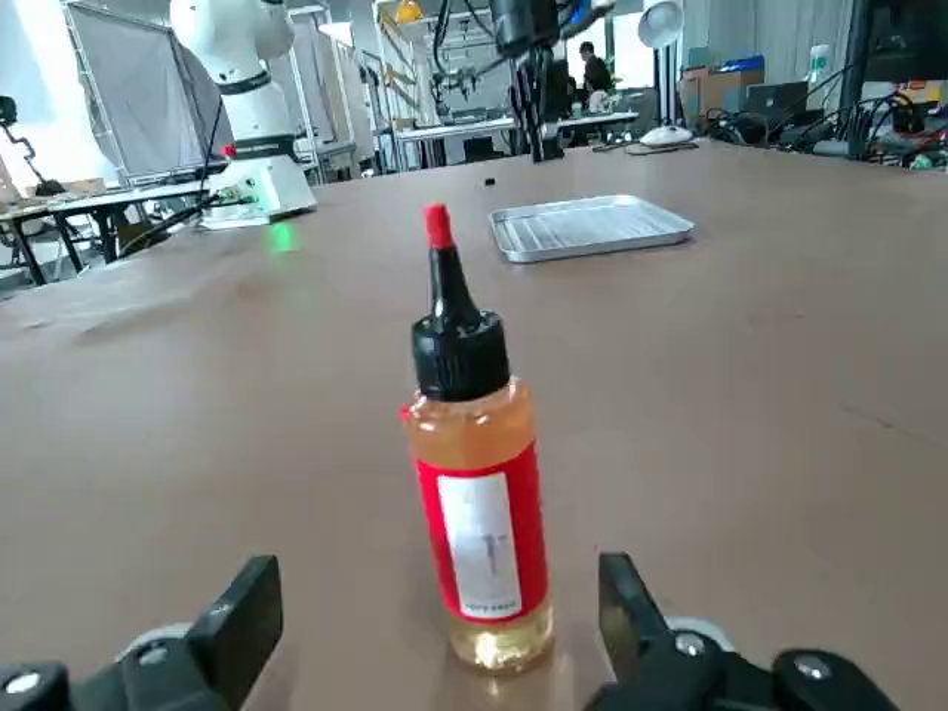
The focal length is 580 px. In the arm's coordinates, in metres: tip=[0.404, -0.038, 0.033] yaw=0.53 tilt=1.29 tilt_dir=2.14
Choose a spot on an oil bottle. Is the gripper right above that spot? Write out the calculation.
Oil bottle: at (474, 504)
Going straight down, the gripper lands at: (444, 559)
Error right in the image ≈ 0.011 m
Error up in the image ≈ -0.007 m (measured in the arm's xy plane; from this camera angle, the point appears above the landing spot)
Image right, in the arm's axes = (cos(yaw), sin(yaw)) = (cos(0.53), sin(0.53)) = (0.863, 0.506)
Image up, in the arm's axes = (-sin(yaw), cos(yaw)) = (-0.506, 0.863)
Move = error right × image right + error up × image up = 0.011 × (0.863, 0.506) + (-0.007) × (-0.506, 0.863) = (0.013, 0.000) m
Goal = tip + move = (0.404, -0.038) + (0.013, 0.000) = (0.417, -0.038) m
Length of the move = √(0.013² + 0.000²) = 0.013 m
Lined up (within 0.02 m)? 0.013 < 0.02, so yes
